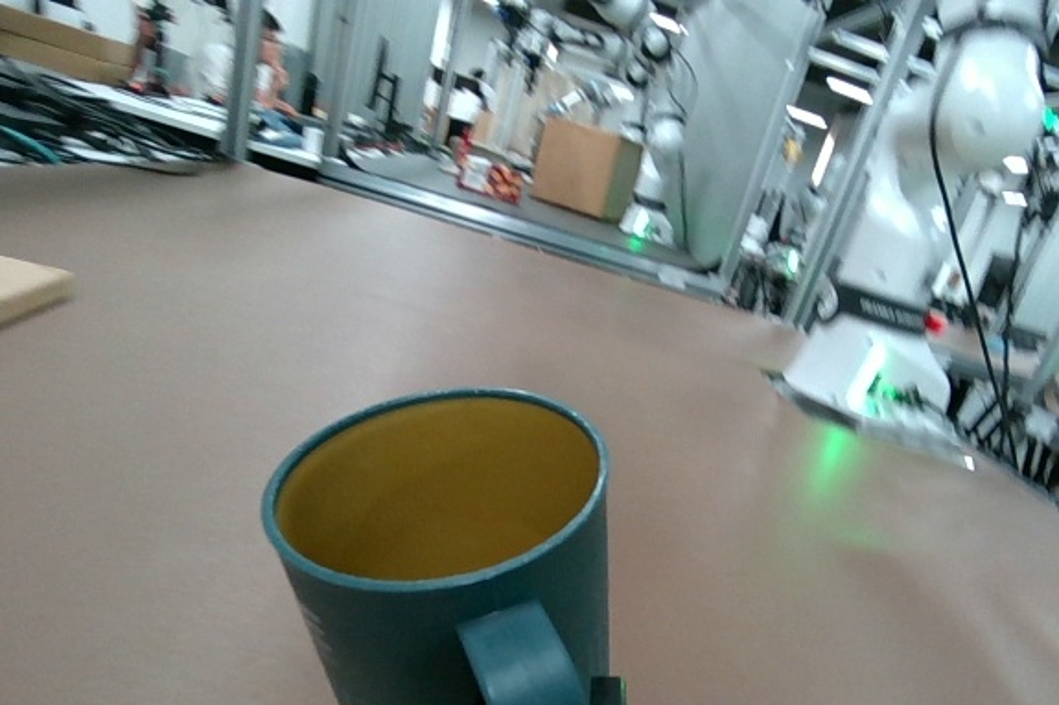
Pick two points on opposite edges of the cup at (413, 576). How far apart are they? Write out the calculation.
Real span: about 6.6 cm
Endpoints: (306, 622), (604, 496)
Apparent span = sqrt((604 - 306)^2 + (622 - 496)^2) = 324 px
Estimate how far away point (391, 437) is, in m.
0.178
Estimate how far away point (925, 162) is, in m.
0.784
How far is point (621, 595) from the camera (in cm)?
34.3
